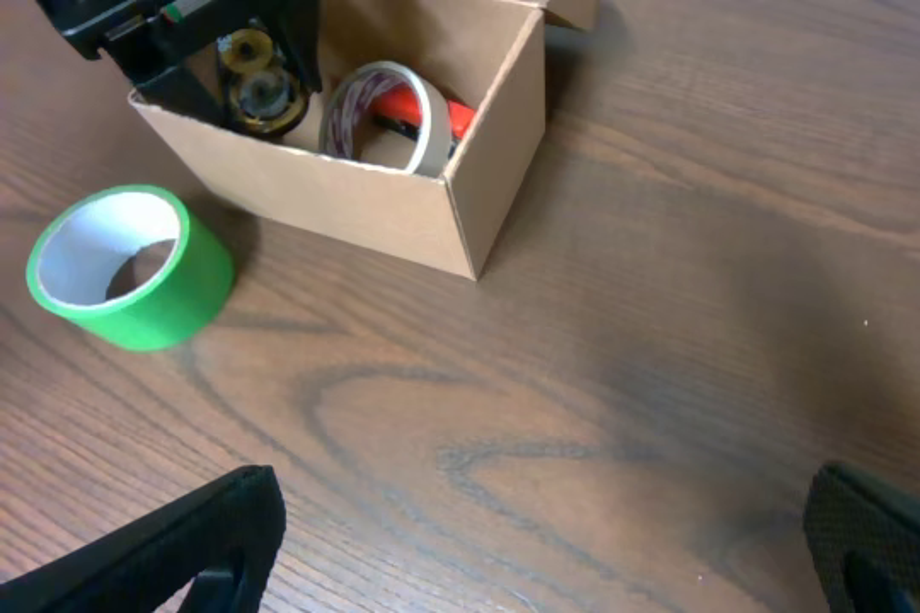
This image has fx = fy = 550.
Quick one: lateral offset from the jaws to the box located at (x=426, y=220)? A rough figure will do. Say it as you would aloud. Six centimetres to the left
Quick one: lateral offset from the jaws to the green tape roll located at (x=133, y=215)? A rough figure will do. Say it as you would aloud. Twenty-six centimetres to the left
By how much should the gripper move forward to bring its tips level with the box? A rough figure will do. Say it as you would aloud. Twenty-two centimetres
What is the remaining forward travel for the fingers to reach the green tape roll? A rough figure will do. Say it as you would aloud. Twenty-six centimetres
